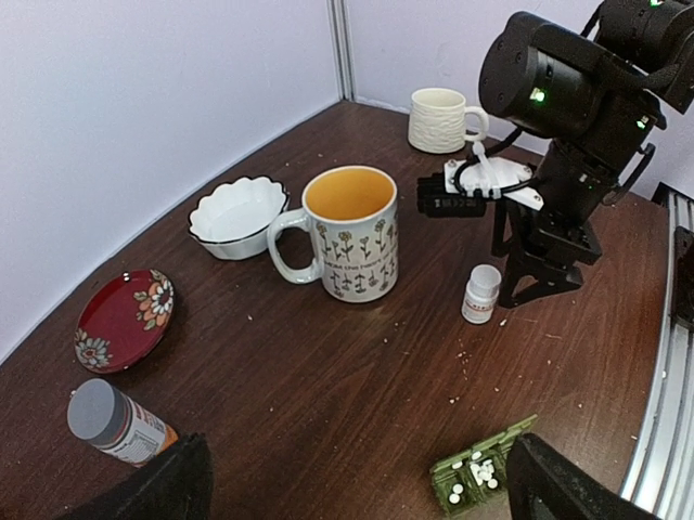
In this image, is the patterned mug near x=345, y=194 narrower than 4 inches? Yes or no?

no

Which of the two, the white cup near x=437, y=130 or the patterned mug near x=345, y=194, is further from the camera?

the white cup

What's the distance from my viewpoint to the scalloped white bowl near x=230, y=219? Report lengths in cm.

49.6 centimetres

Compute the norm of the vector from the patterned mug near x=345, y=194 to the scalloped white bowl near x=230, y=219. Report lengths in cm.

21.1 centimetres

